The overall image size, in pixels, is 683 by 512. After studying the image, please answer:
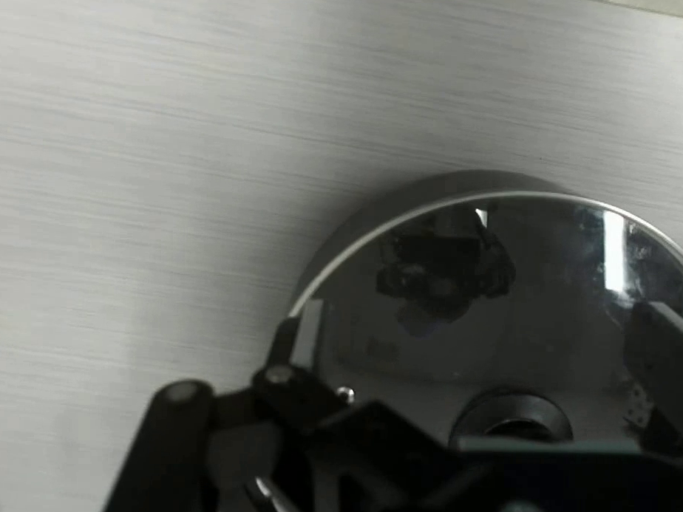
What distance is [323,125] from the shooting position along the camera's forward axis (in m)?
0.371

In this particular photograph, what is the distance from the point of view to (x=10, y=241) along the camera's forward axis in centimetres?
40.4

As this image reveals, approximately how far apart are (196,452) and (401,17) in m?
0.324

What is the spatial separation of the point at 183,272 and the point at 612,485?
13.88 inches

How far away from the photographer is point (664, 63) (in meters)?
0.348

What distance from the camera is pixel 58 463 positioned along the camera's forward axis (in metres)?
0.451

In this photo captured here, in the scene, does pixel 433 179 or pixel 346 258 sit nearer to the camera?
pixel 346 258

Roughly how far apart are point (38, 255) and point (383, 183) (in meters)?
0.253

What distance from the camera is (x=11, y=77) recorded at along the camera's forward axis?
1.221ft

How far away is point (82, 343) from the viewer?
0.419 m

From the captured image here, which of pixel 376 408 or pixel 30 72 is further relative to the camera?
pixel 30 72

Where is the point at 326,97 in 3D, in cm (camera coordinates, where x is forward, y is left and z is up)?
(36.6, 1.0, 10.7)

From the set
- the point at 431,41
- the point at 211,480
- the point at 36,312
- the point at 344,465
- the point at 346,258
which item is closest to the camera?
the point at 344,465

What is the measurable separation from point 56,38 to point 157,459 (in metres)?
0.357

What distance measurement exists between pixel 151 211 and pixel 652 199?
1.168ft

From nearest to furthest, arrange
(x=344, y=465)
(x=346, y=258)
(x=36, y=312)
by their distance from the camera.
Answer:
(x=344, y=465) → (x=346, y=258) → (x=36, y=312)

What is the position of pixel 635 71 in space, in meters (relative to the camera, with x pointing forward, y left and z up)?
(0.350, -0.196, 0.123)

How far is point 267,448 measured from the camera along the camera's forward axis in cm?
11.4

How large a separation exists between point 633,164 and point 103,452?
457mm

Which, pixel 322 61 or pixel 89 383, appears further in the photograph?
pixel 89 383

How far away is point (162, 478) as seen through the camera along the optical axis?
0.285 feet

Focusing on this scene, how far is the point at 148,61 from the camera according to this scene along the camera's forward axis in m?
0.365

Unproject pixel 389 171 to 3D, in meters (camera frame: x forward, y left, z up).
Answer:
(0.378, -0.034, 0.059)
